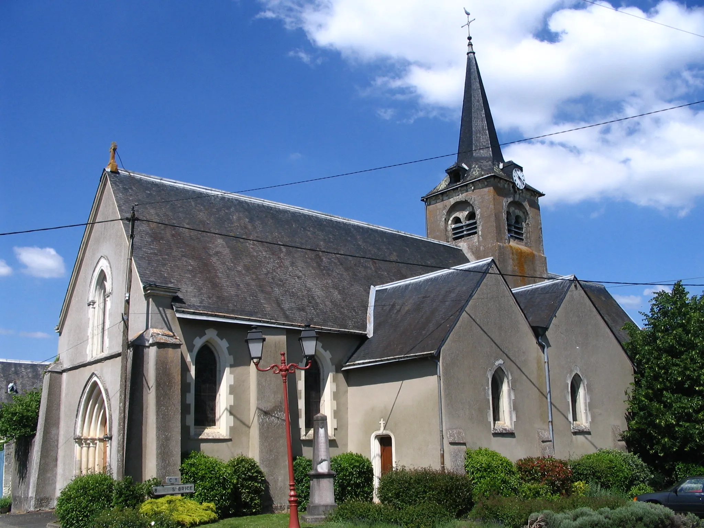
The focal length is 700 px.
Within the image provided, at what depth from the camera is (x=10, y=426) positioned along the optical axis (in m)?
22.3

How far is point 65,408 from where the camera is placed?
2103 cm

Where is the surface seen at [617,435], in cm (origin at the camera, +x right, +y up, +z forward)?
(913, -589, 2386)

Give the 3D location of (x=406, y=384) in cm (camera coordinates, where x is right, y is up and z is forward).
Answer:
(157, -345, 1986)

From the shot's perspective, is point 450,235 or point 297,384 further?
point 450,235

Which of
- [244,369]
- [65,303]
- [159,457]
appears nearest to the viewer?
[159,457]

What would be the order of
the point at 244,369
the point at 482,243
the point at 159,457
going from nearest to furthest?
the point at 159,457 < the point at 244,369 < the point at 482,243

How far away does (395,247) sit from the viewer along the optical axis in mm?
28484

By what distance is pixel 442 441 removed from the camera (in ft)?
60.4

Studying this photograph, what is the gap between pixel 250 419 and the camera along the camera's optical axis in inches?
745

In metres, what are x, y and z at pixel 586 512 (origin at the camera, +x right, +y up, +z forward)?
(4.37, -4.64, 12.96)

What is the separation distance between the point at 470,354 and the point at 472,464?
3145mm

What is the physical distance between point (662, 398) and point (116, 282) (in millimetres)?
17680

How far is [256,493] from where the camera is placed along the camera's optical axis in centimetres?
1759

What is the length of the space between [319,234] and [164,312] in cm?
901

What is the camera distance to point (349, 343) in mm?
22078

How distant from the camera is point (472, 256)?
31.7 meters

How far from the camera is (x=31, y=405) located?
74.6 feet

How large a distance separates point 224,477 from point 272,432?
215 centimetres

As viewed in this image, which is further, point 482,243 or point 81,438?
point 482,243

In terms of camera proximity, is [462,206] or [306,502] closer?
[306,502]

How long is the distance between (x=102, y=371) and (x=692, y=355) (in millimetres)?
18045

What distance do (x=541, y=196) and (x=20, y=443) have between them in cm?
2531
